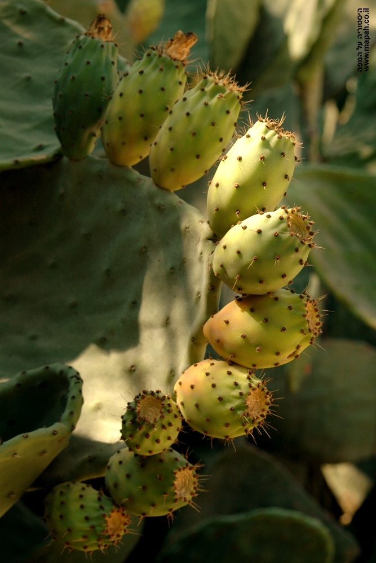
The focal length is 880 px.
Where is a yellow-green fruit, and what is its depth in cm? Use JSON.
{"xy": [145, 99], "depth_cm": 48.3}
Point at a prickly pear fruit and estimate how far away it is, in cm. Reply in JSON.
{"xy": [85, 89], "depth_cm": 50.5}
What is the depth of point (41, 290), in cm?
53.0
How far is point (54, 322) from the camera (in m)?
0.523
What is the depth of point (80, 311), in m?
0.517
